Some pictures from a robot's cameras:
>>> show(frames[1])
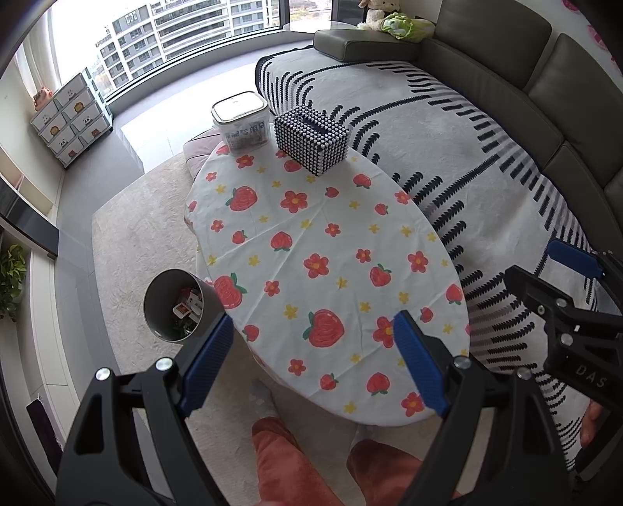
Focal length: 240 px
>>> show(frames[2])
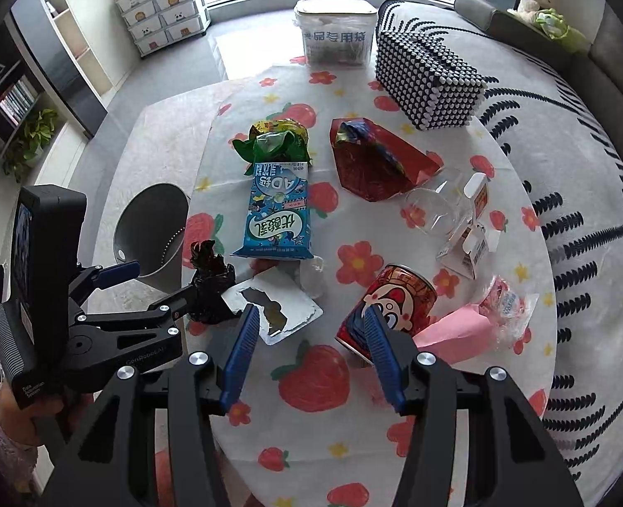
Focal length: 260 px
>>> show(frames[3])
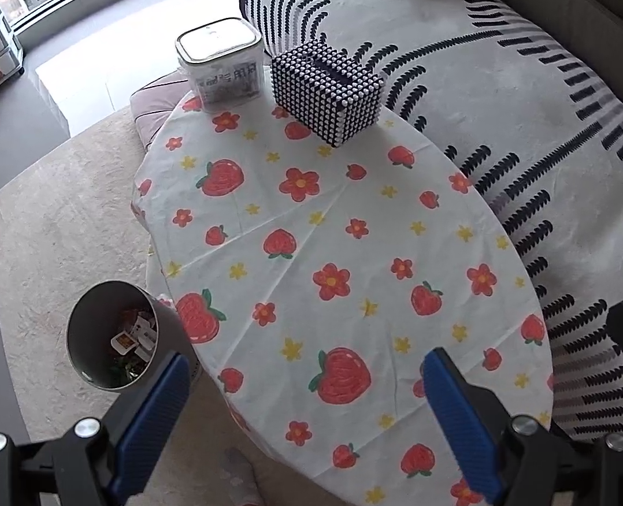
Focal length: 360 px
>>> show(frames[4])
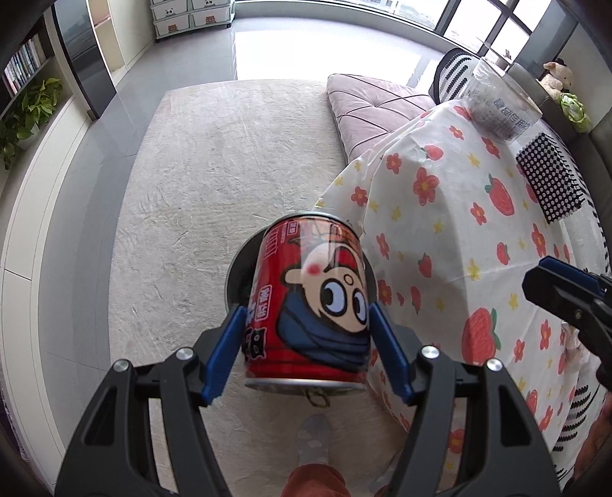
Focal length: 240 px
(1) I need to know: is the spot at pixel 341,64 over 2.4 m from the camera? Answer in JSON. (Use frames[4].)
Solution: {"estimate": false}
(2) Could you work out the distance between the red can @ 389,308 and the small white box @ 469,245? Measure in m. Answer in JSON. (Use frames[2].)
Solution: {"estimate_m": 0.129}
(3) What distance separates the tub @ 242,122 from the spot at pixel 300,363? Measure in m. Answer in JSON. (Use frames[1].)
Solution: {"estimate_m": 0.592}
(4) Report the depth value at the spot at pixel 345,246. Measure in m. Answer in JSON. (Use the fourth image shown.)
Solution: {"estimate_m": 0.114}
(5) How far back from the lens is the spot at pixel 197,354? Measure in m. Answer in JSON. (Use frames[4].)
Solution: {"estimate_m": 0.071}
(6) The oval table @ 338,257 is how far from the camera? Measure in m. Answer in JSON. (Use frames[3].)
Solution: {"estimate_m": 0.532}
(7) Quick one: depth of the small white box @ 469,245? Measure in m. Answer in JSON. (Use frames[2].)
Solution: {"estimate_m": 0.245}
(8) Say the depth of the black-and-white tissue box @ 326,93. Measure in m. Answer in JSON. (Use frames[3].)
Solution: {"estimate_m": 0.533}
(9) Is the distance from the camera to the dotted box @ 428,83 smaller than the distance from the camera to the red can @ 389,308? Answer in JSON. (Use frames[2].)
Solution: {"estimate": false}
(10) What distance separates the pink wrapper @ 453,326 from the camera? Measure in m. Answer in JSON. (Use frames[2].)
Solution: {"estimate_m": 0.188}
